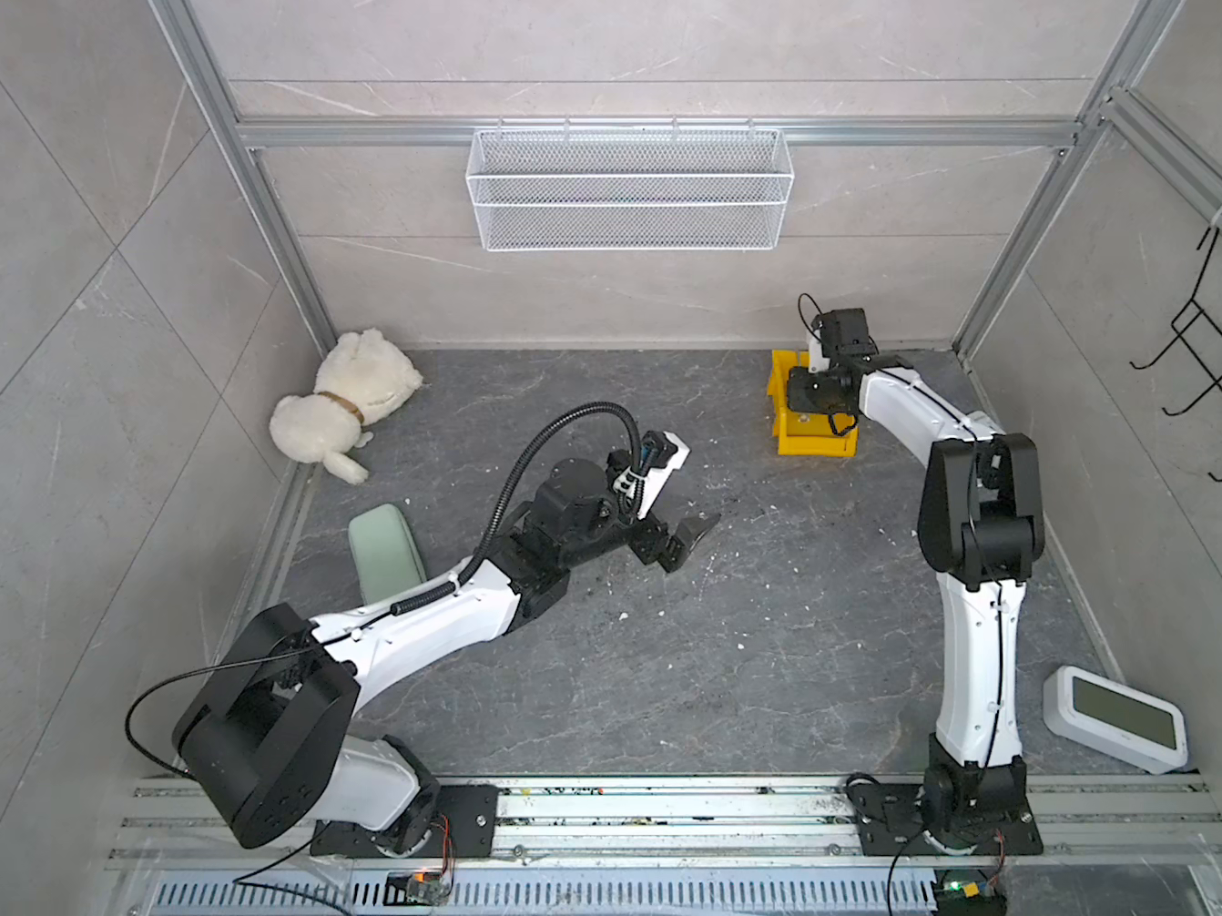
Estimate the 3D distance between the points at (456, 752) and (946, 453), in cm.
65.3
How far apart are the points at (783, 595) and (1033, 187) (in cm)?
73.9
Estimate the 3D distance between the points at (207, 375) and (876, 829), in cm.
100.3
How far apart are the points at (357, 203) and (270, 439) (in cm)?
39.0
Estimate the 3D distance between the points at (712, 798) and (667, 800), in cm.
5.3
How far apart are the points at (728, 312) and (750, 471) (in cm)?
32.1
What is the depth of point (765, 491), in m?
1.042
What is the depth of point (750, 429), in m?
1.114
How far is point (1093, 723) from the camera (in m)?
0.781
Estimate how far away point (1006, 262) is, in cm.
111.0
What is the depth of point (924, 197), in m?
1.035
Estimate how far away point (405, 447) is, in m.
1.096
